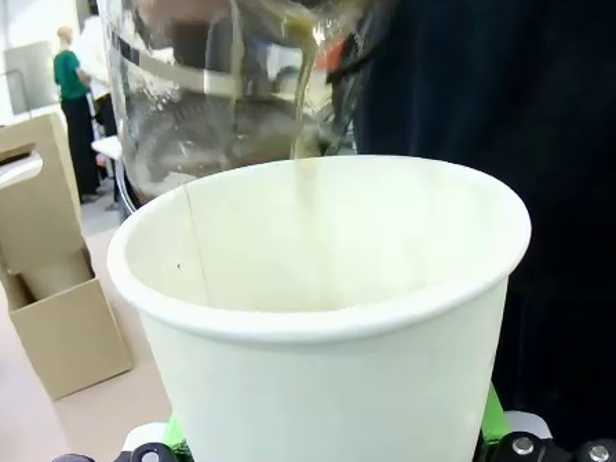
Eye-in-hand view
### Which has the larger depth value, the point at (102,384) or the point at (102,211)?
The point at (102,211).

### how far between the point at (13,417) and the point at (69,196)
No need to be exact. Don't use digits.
Two hundred nine millimetres.

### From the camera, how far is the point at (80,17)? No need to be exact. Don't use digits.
Five thousand four hundred eighty-six millimetres.

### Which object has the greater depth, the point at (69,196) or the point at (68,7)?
The point at (68,7).

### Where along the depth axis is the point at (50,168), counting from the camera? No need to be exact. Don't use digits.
Four hundred fifteen millimetres.

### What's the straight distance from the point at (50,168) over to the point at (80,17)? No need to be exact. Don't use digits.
Six thousand two hundred eighty-three millimetres.

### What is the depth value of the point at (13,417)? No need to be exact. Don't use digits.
Three hundred sixty-one millimetres.

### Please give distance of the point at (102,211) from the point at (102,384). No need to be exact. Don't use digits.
Three thousand six hundred twenty-seven millimetres.

